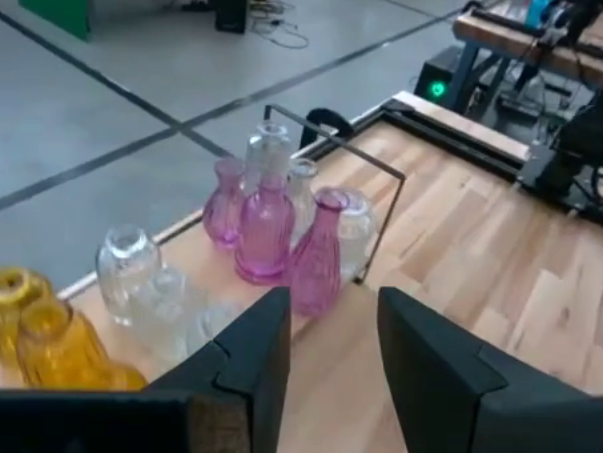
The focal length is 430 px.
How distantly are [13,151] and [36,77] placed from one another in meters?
0.766

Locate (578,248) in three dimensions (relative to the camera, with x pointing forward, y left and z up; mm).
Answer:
(722, -467, -37)

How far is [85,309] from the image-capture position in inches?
17.39

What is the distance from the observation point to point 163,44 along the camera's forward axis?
123.60 inches

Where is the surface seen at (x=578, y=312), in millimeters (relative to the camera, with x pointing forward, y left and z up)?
(611, -396, -123)

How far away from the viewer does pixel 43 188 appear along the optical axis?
1.870 meters

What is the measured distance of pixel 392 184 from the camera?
77.6 centimetres

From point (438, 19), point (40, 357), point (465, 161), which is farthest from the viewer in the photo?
point (438, 19)

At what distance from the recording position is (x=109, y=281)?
390 millimetres

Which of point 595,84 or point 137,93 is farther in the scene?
point 137,93

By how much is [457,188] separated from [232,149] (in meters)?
1.670

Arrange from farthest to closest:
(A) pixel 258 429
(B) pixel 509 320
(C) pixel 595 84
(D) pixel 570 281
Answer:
(C) pixel 595 84, (D) pixel 570 281, (B) pixel 509 320, (A) pixel 258 429

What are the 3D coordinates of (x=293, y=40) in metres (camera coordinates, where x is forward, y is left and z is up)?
(3.586, 0.067, 1.540)

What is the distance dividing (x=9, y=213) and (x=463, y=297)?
1813 millimetres

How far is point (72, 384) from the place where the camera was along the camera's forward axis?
30.0 centimetres

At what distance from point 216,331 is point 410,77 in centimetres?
342.7

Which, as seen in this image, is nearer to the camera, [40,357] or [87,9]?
[40,357]

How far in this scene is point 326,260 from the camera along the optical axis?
44.7cm

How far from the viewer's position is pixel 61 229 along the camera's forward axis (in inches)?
67.39

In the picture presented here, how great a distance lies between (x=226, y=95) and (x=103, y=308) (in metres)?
2.484

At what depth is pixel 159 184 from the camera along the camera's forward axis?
2.002 meters

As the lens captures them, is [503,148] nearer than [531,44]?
Yes

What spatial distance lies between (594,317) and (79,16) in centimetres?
342.8
